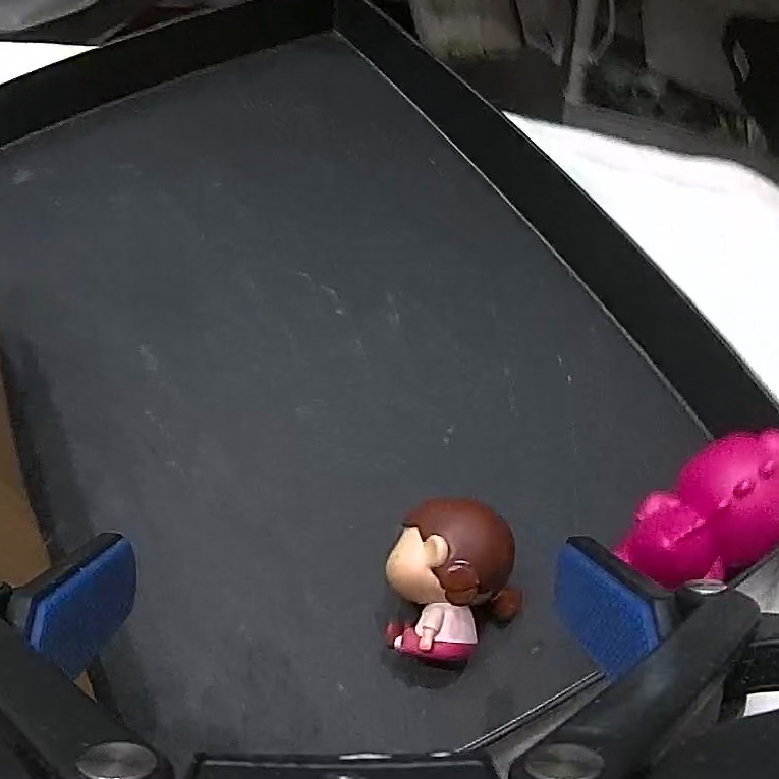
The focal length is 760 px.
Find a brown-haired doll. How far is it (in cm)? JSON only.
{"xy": [453, 551], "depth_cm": 17.2}
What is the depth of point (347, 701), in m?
0.178
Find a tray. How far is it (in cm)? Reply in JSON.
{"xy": [289, 293], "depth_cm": 26.5}
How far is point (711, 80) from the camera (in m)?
0.623
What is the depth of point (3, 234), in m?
0.296
